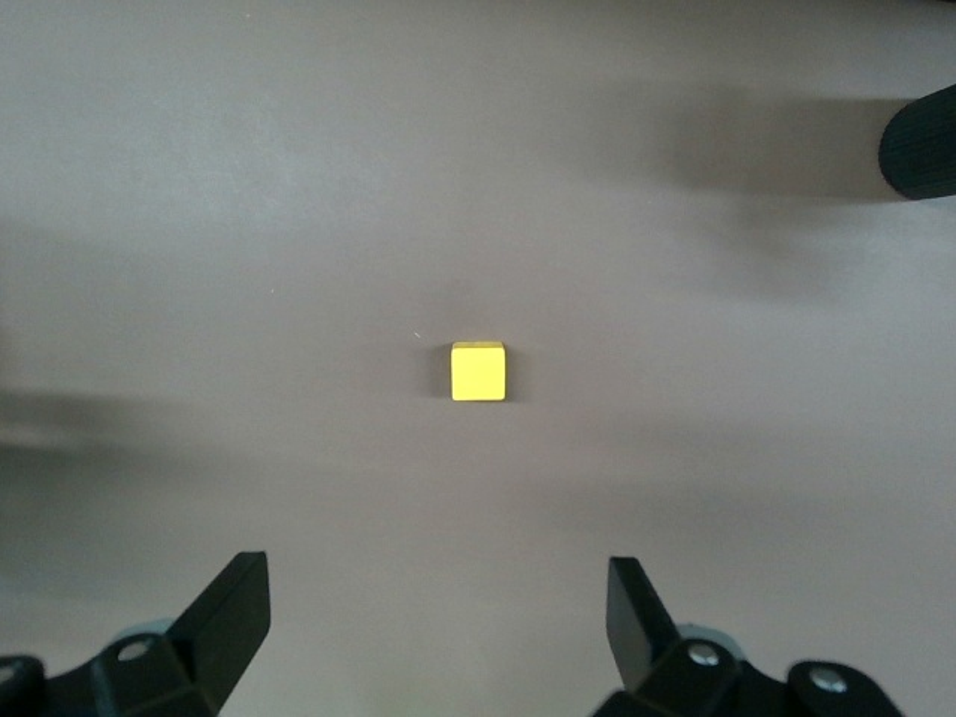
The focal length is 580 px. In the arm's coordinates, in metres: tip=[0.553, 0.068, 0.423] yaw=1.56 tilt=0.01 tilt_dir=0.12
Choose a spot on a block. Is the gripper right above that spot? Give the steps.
Block: pixel (478, 372)
Where the gripper would land: (465, 373)
Gap right in the picture ≈ 0.012 m
Gap up in the picture ≈ 0.001 m
Picture right, in the arm's axes = (cos(yaw), sin(yaw)) = (cos(1.56), sin(1.56)) = (0.011, 1.000)
Picture up, in the arm's axes = (-sin(yaw), cos(yaw)) = (-1.000, 0.011)
Move = gap right · picture right + gap up · picture up = 0.012 · (0.011, 1.000) + 0.001 · (-1.000, 0.011) = (-0.001, 0.012) m
New position = tip + move = (0.553, 0.068) + (-0.001, 0.012) = (0.552, 0.080) m
Length of the move = √((-0.001)² + 0.012²) = 0.012 m
Lined up (within 0.02 m)? 0.012 < 0.02, so yes
